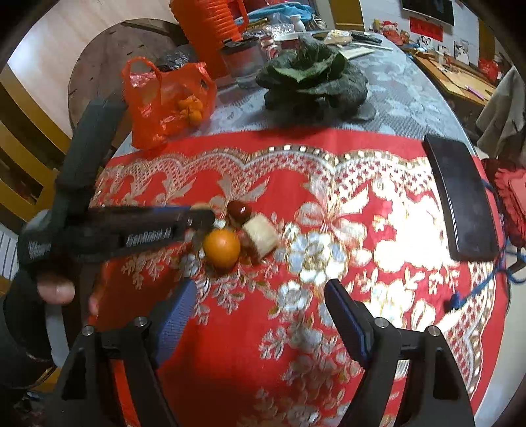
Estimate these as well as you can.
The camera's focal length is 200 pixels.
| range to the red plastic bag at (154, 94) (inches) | 9.2 |
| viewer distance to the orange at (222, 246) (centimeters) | 16.7 |
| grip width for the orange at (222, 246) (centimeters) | 3.3 |
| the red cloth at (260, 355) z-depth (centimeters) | 14.3 |
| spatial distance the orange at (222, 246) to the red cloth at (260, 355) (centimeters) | 9.8 |
